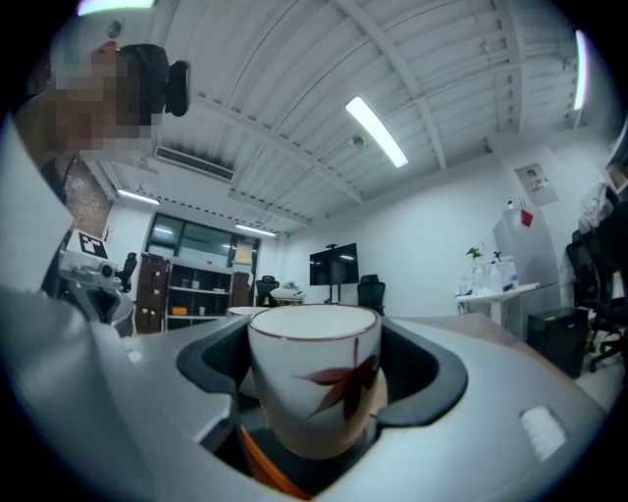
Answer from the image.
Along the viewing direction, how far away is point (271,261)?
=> Looks like 486.3 centimetres.
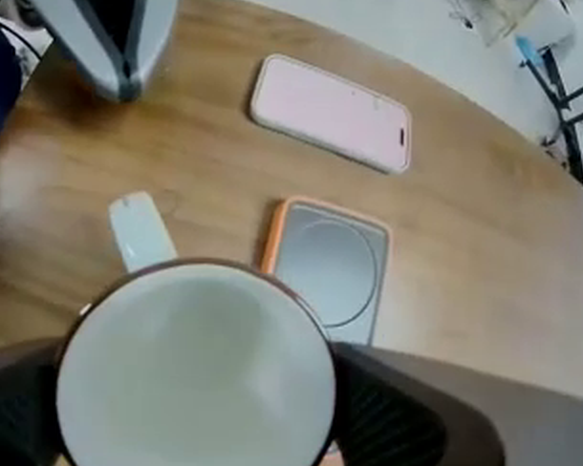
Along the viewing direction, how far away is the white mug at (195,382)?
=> Looks like 6.3 centimetres.
